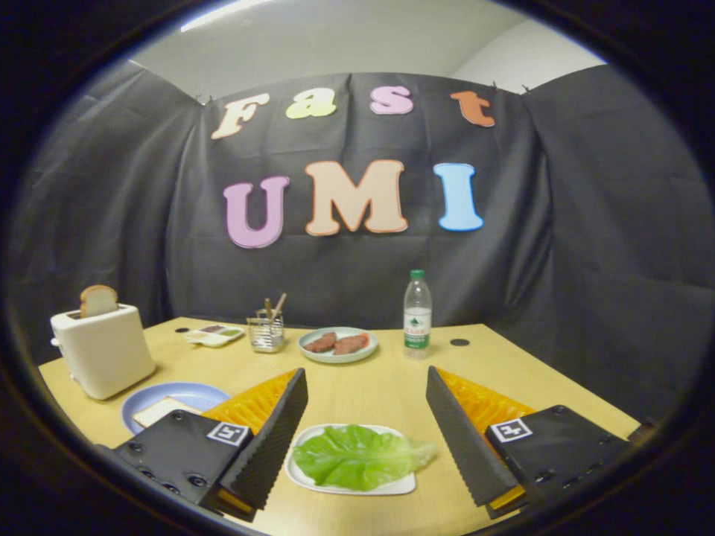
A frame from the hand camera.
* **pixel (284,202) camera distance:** 94.8 cm
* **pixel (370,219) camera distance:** 91.9 cm
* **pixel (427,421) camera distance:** 30.2 cm
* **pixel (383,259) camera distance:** 92.1 cm
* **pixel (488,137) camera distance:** 82.5 cm
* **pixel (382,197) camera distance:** 91.0 cm
